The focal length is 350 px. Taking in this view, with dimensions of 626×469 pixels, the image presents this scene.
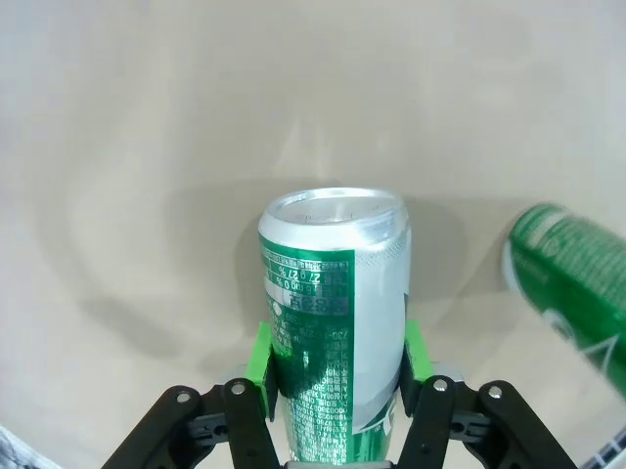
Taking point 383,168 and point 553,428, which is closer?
point 383,168

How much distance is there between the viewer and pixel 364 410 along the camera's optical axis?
0.113 m

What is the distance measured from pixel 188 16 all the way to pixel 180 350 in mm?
150

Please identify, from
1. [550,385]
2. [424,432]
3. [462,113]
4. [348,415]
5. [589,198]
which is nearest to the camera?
[424,432]

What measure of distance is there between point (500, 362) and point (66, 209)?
252 millimetres

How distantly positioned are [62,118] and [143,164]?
4.4 centimetres

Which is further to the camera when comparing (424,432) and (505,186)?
(505,186)

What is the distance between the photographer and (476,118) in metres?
0.135

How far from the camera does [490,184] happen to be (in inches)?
5.80

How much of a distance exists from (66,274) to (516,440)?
0.188 m

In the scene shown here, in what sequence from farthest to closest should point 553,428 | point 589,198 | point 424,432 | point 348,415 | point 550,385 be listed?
point 553,428 → point 550,385 → point 589,198 → point 348,415 → point 424,432

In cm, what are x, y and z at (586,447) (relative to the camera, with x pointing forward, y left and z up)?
(29.3, -35.0, -26.3)

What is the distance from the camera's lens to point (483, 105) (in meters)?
0.133

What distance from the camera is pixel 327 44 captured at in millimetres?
119

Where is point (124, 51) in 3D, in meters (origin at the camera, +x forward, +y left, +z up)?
(0.110, 0.072, 0.073)

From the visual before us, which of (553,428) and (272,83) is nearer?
(272,83)

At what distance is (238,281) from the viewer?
0.498 ft

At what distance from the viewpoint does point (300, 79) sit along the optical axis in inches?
4.86

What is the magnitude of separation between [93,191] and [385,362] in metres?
0.133

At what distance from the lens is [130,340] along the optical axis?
158mm

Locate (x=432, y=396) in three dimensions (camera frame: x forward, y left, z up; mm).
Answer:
(93, -36, -46)

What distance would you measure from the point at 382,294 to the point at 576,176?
13.9 cm

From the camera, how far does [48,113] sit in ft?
0.372
